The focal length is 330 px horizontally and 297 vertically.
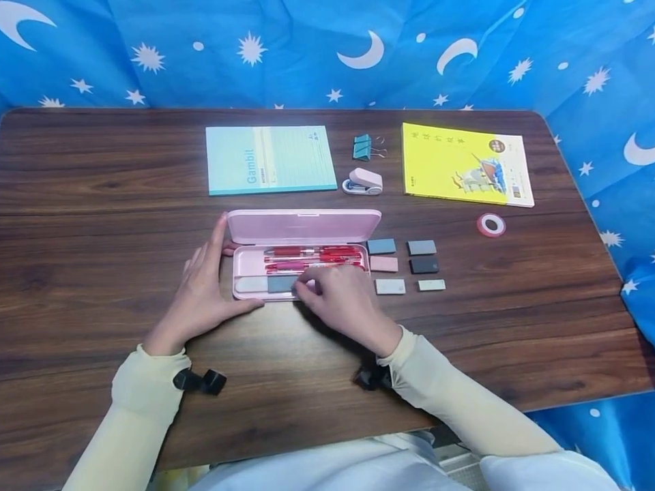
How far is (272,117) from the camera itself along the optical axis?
0.605 meters

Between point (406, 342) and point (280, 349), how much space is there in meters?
0.175

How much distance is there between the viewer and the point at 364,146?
583mm

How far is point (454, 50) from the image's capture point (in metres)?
0.530

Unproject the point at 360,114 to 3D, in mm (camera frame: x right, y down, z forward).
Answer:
(63, -285, 642)

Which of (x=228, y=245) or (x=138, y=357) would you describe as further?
(x=228, y=245)

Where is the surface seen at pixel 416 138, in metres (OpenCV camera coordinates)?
(0.164, -0.221, 0.614)

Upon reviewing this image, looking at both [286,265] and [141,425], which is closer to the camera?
[141,425]

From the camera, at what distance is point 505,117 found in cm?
69.9

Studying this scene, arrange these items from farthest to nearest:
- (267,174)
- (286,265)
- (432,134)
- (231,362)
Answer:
(432,134), (267,174), (286,265), (231,362)

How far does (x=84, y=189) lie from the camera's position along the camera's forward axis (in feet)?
1.650

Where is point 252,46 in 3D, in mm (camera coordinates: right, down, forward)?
(-112, -331, 485)

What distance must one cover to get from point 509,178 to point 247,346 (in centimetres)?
55.5

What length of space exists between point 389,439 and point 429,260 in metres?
0.337

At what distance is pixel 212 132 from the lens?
55.3cm

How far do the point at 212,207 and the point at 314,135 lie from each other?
0.233 metres

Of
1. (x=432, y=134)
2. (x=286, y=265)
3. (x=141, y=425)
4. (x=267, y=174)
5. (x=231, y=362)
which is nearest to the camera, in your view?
(x=141, y=425)

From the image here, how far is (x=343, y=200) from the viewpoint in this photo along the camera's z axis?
21.66 inches

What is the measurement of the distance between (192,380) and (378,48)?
22.44 inches

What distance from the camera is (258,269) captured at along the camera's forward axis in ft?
1.569

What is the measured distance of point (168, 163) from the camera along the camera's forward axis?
1.782 ft

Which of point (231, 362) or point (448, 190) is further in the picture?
point (448, 190)

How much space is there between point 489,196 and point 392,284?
0.871 feet
